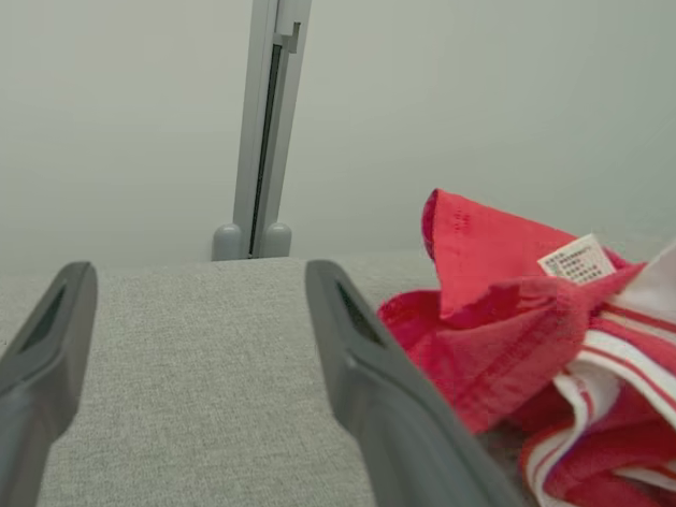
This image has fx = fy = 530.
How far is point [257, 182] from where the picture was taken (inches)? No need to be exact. 28
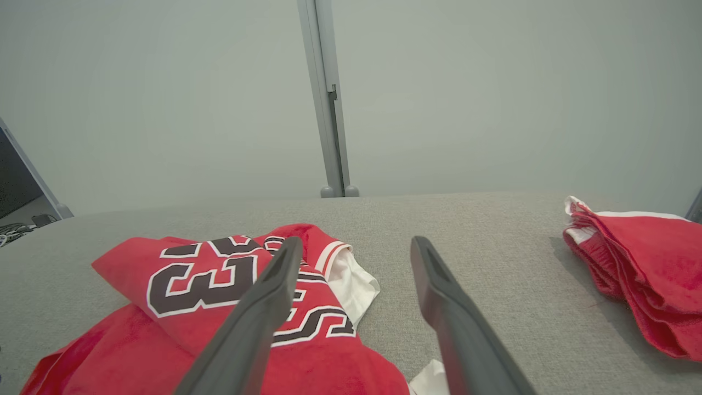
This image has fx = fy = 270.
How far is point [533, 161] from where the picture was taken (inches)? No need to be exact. 27
